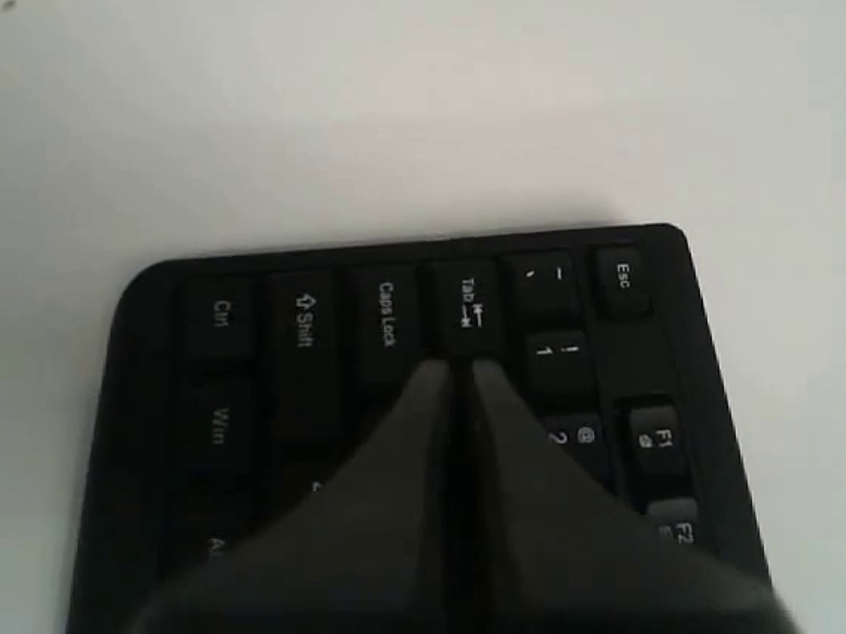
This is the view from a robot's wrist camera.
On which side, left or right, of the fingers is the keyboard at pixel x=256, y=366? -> left
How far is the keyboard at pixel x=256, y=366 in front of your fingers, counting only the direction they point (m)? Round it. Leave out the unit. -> 0.04
